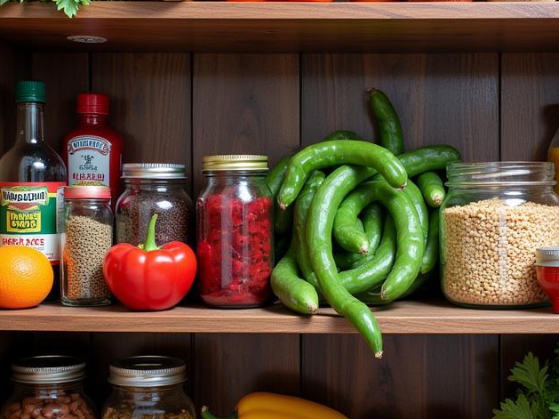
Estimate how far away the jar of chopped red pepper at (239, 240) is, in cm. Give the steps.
Endpoints: (233, 154), (237, 308)
Actual size ≈ 21.7 cm
Apparent size = √((237 − 233)² + (308 − 154)²) = 154 px
Focal length ≈ 930 px
Distance from the camera = focal length × actual size ÷ apparent size = 930 × 21.7 ÷ 154 = 131.0 cm
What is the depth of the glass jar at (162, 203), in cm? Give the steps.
Endpoints: (158, 163), (158, 246)
Actual size ≈ 12.0 cm
Apparent size = 246 − 163 = 83 px
Distance from the camera = focal length × actual size ÷ apparent size = 930 × 12.0 ÷ 83 = 134.5 cm
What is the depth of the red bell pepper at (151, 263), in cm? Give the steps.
Endpoints: (183, 242), (123, 306)
Actual size ≈ 11.7 cm
Apparent size = √((183 − 123)² + (306 − 242)²) = 88 px
Distance from the camera = focal length × actual size ÷ apparent size = 930 × 11.7 ÷ 88 = 123.6 cm
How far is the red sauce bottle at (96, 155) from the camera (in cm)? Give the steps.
Endpoints: (80, 94), (114, 204)
Actual size ≈ 18.0 cm
Apparent size = √((114 − 80)² + (204 − 94)²) = 115 px
Distance from the camera = focal length × actual size ÷ apparent size = 930 × 18.0 ÷ 115 = 145.6 cm
